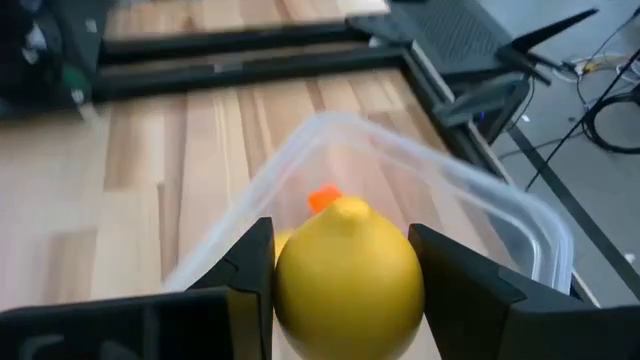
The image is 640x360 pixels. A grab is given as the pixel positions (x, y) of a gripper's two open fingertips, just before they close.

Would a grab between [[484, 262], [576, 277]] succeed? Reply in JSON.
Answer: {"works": true}

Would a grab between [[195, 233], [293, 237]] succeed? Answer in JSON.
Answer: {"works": true}

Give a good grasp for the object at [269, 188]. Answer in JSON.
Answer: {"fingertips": [[248, 169], [310, 217]]}

